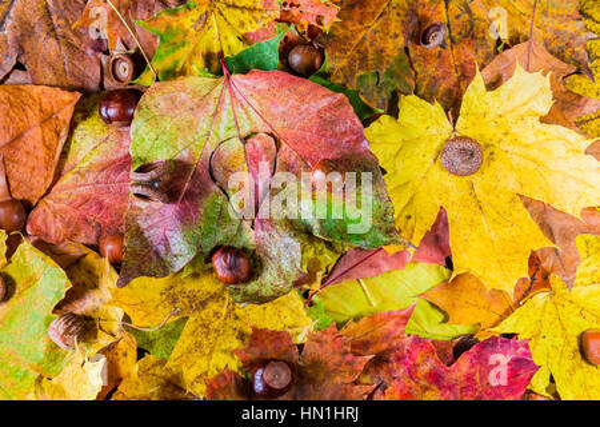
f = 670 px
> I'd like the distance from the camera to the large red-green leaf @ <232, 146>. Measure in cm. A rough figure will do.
30 centimeters
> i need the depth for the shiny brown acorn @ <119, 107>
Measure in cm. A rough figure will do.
32 centimeters
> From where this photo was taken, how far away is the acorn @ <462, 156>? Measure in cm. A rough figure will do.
31 centimeters
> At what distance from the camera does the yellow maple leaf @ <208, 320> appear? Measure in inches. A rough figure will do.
13 inches
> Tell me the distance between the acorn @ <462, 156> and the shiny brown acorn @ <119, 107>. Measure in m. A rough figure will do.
0.16 meters
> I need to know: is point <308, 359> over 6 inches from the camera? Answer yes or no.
yes
